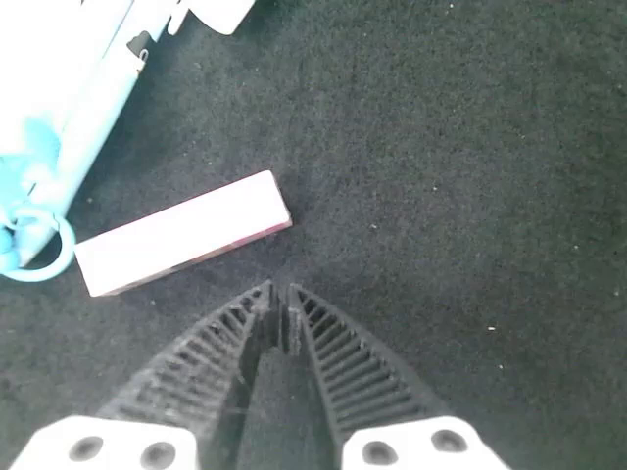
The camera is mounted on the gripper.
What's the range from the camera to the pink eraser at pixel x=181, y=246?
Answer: Around 144 millimeters
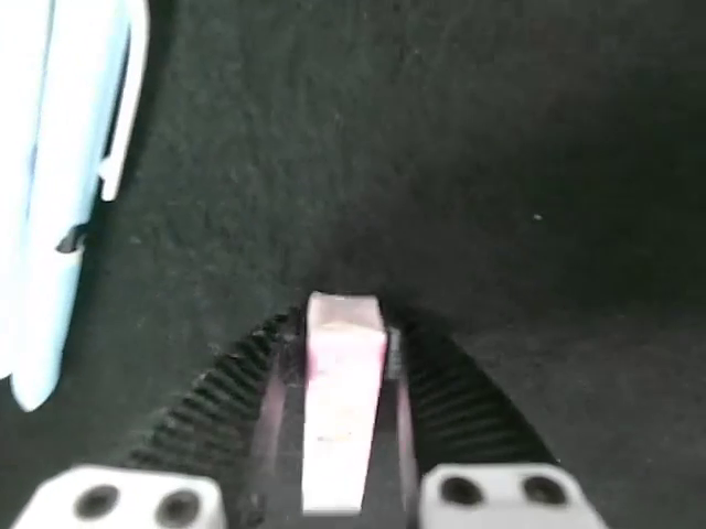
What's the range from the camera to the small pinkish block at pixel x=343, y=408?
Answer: Around 127 millimeters
